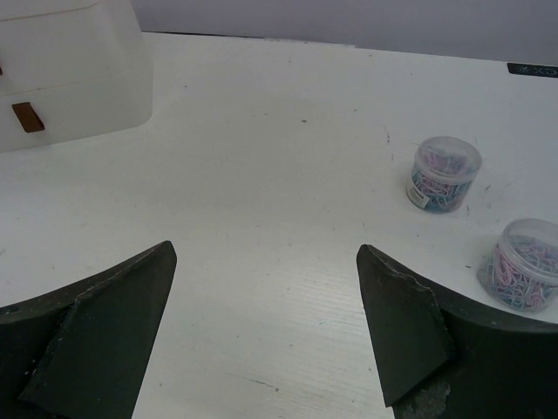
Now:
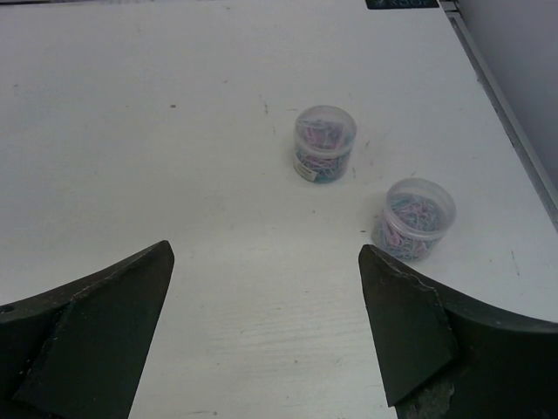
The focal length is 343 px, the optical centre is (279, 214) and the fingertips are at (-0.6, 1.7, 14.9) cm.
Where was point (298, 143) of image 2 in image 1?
[418, 165]
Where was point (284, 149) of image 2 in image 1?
[399, 175]
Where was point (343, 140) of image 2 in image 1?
[465, 171]
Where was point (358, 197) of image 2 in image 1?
[469, 234]
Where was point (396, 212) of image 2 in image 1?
[513, 247]
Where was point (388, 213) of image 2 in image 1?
[503, 246]
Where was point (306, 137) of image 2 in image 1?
[427, 160]
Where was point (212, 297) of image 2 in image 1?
[300, 284]
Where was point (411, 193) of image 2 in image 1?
[534, 237]
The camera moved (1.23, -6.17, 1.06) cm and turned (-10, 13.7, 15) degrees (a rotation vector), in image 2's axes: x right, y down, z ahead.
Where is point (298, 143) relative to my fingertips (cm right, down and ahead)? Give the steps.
Same point in image 1: (418, 165)
Lens distortion: small
Without the rotation = (418, 165) rotated by (10, -13.7, -15) degrees = (310, 83)
Disparity in y = 83 − 143 = -60 px
Pixels from centre = 83 − 214 = -131 px
Depth = (focal length × move down − pixels from centre × move ahead) ÷ disparity = (343 × (-6.17) − (-131) × 1.06) ÷ (-60) = (-2116.31 − (-138.86)) ÷ (-60) = -1977.45 ÷ (-60) = 33.0 cm
Right of the camera = (x − centre x) × depth ÷ focal length = (298 − 279) × 33.0 ÷ 343 = 1.8 cm
Down from the camera = (y − centre y) × depth ÷ focal length = (143 − 214) × 33.0 ÷ 343 = -6.8 cm
Offset = (right, down, depth) − fingertips = (1.8, -6.8, 33.0) − (-0.6, 1.7, 14.9) = (2.4, -8.5, 18.1) cm
Between the fingers? no
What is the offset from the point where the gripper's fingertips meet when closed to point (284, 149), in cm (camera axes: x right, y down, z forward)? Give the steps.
Same point in image 1: (399, 175)
Lens distortion: small
Without the rotation = (399, 175) rotated by (10, -13.7, -15) degrees = (295, 97)
Disparity in y = 97 − 149 = -52 px
Pixels from centre = 97 − 214 = -117 px
Depth = (focal length × move down − pixels from centre × move ahead) ÷ disparity = (343 × (-6.17) − (-117) × 1.06) ÷ (-52) = (-2116.31 − (-124.02)) ÷ (-52) = -1992.29 ÷ (-52) = 38.3 cm
Right of the camera = (x − centre x) × depth ÷ focal length = (284 − 279) × 38.3 ÷ 343 = 0.6 cm
Down from the camera = (y − centre y) × depth ÷ focal length = (149 − 214) × 38.3 ÷ 343 = -7.3 cm
Offset = (right, down, depth) − fingertips = (0.6, -7.3, 38.3) − (-0.6, 1.7, 14.9) = (1.2, -9.0, 23.4) cm
Between the fingers? no
